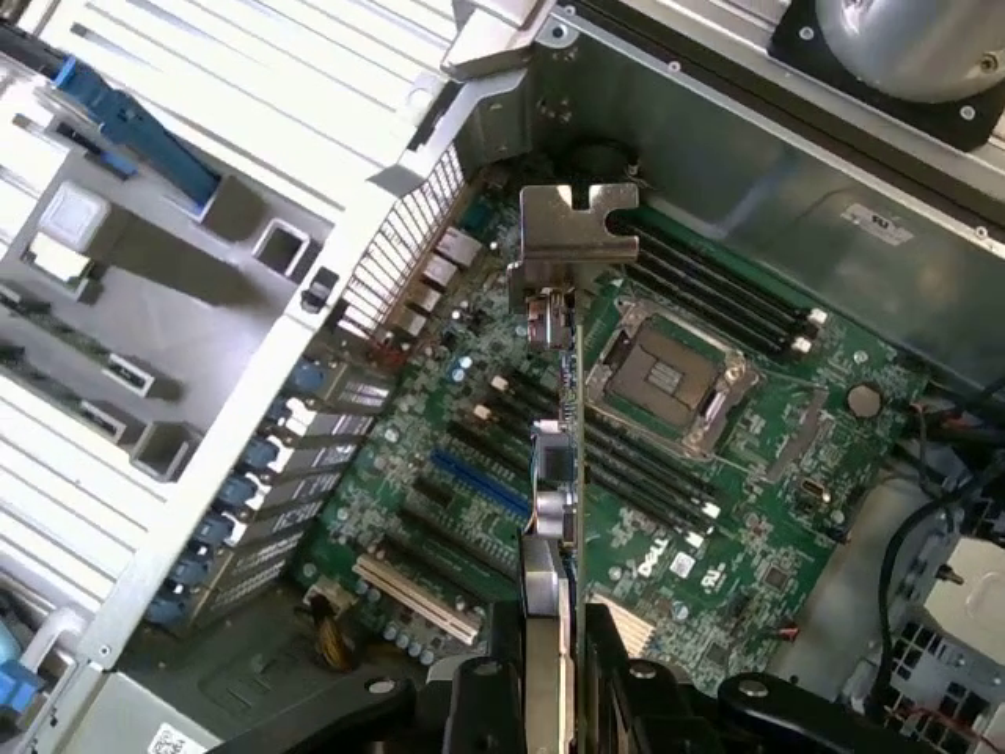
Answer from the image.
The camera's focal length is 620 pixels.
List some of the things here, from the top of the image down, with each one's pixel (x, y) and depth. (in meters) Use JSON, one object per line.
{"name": "silver metal cylinder", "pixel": [916, 51], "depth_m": 0.378}
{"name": "black cable", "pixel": [975, 401], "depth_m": 0.334}
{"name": "green motherboard", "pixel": [738, 426], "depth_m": 0.381}
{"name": "black cable", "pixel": [949, 434], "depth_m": 0.371}
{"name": "black cable", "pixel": [900, 454], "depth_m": 0.377}
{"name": "black cable", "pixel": [925, 481], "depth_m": 0.373}
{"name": "black cable", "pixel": [873, 706], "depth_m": 0.344}

